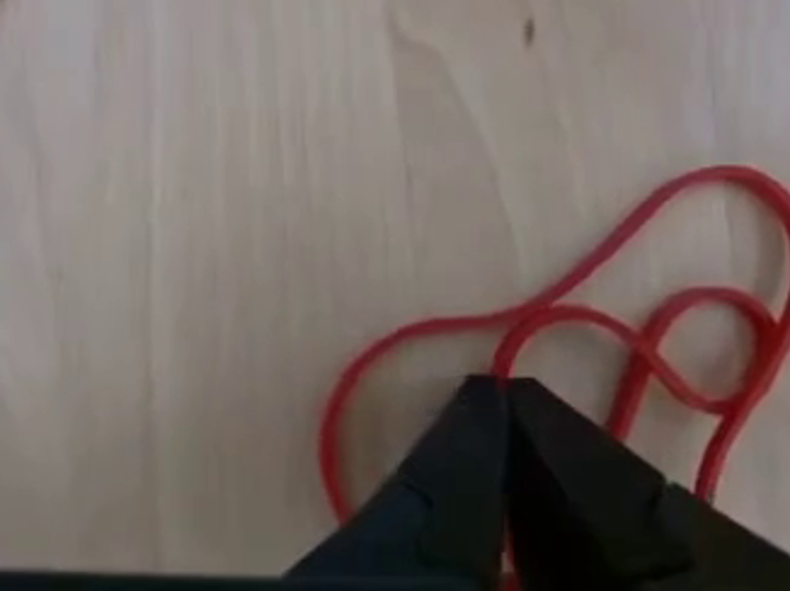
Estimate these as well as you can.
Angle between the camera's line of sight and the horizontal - 80°
